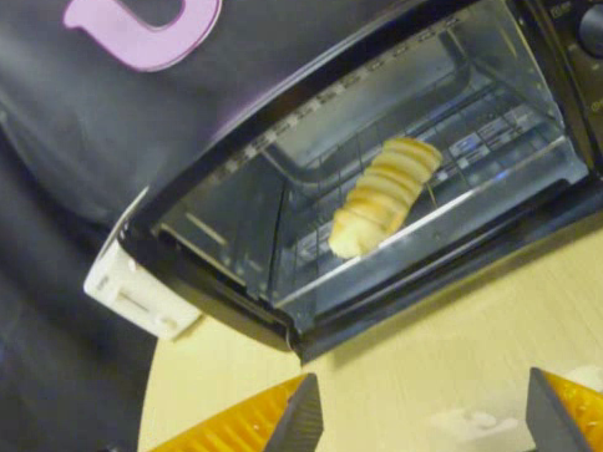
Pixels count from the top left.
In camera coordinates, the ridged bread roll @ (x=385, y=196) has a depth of 0.242 meters.
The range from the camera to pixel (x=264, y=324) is 0.318 meters.
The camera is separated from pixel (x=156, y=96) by 0.742 meters.
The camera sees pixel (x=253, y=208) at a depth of 0.358 meters.
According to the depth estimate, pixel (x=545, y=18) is 0.155 meters from the camera.
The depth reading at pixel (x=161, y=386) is 0.517 meters.
